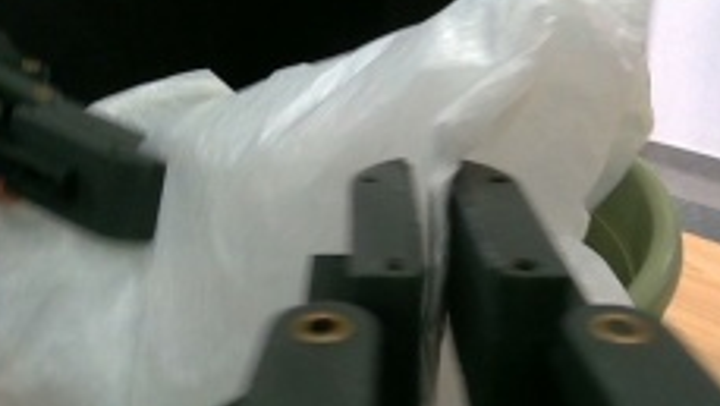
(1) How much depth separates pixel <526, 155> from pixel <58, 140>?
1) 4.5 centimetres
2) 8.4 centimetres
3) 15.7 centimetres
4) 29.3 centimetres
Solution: 1
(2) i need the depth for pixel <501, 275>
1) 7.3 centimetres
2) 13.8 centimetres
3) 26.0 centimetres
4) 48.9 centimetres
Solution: 1
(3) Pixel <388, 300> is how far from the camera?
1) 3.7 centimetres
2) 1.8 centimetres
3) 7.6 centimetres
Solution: 3
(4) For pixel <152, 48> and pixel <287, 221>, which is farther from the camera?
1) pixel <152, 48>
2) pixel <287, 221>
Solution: 1
